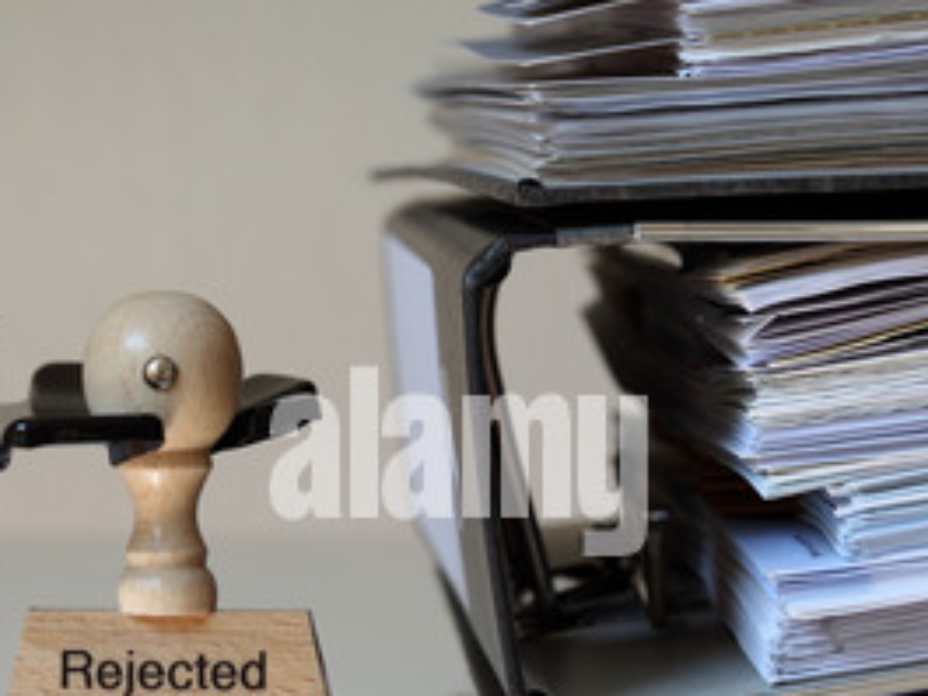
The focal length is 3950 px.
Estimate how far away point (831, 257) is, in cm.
82.4
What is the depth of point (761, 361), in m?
0.821
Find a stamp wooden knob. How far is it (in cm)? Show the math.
Pixel: (194, 417)
Edges: (166, 292), (169, 613)
Apparent size = √((169 - 166)² + (613 - 292)²) = 321 px
True size ≈ 6.7 cm
Distance = focal length × true size / apparent size = 3950 × 6.7 / 321 = 82.4 cm
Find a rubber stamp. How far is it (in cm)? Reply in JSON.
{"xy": [169, 564], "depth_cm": 83.2}
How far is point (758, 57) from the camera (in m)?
0.814
